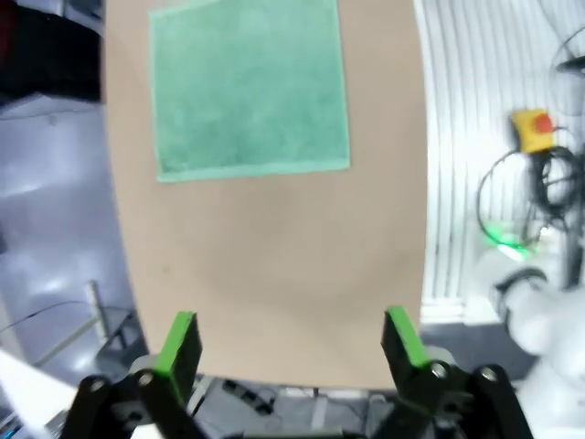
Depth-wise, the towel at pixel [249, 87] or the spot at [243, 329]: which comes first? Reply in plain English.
Weighing the towel at pixel [249, 87] against the spot at [243, 329] for camera distance, the nearer is the towel at pixel [249, 87].
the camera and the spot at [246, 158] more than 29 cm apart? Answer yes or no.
Yes
